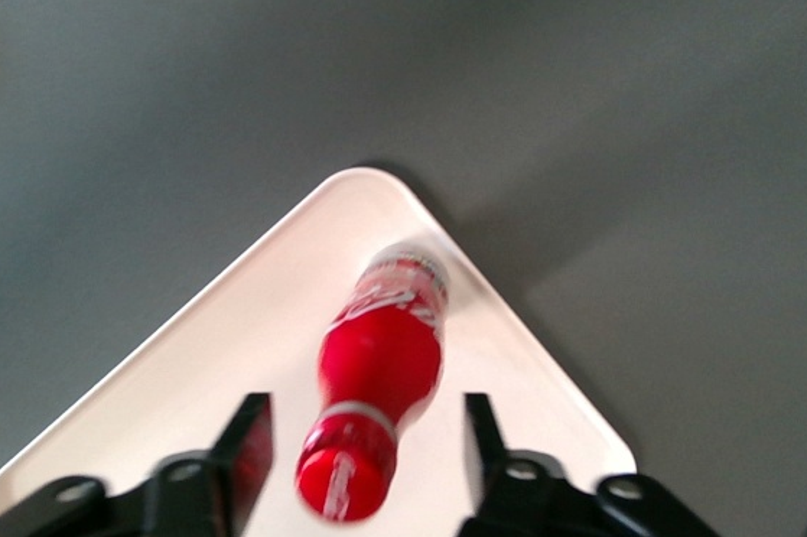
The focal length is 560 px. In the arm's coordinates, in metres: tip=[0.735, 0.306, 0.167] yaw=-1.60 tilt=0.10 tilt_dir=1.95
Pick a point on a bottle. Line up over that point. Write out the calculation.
Bottle: at (381, 365)
Spot straight below the gripper: (360, 418)
Gap right in the picture ≈ 0.002 m
Gap up in the picture ≈ 0.002 m
Picture right, in the arm's axes = (cos(yaw), sin(yaw)) = (cos(-1.60), sin(-1.60)) = (-0.029, -1.000)
Picture up, in the arm's axes = (-sin(yaw), cos(yaw)) = (1.000, -0.029)
Move = gap right × picture right + gap up × picture up = 0.002 × (-0.029, -1.000) + 0.002 × (1.000, -0.029) = (0.002, -0.002) m
New position = tip + move = (0.735, 0.306) + (0.002, -0.002) = (0.737, 0.304) m
Length of the move = √(0.002² + (-0.002)²) = 0.003 m
Lined up to begin with (within 0.02 m)? 0.003 < 0.02, so yes
